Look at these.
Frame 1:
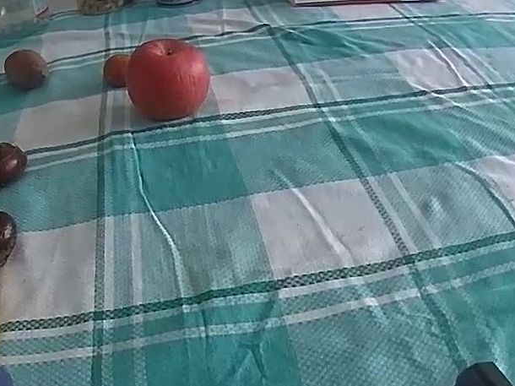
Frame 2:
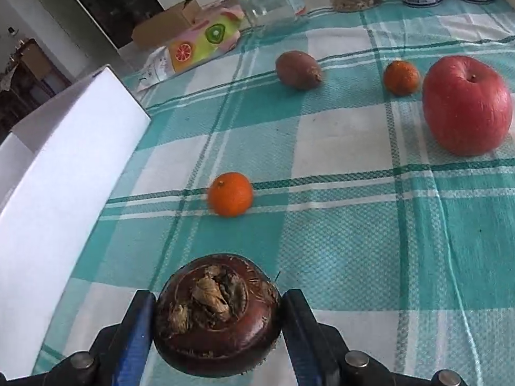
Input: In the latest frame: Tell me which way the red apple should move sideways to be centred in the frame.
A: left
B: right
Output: A
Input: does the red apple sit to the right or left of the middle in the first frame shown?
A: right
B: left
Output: B
